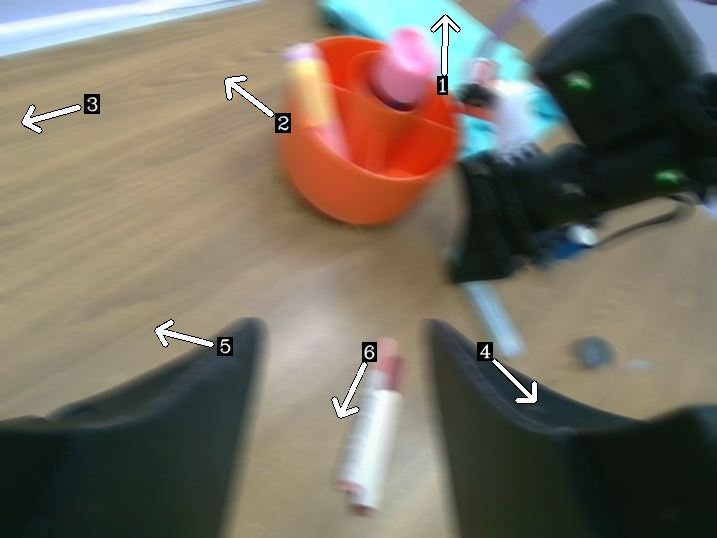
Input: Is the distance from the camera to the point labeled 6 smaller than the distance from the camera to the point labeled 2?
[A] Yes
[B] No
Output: A
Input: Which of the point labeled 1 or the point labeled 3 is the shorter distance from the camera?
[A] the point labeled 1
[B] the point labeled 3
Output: B
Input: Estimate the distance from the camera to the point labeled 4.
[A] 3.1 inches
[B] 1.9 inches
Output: A
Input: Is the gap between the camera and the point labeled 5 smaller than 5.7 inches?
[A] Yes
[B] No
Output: B
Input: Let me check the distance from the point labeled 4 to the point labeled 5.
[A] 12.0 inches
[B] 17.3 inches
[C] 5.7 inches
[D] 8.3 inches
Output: A
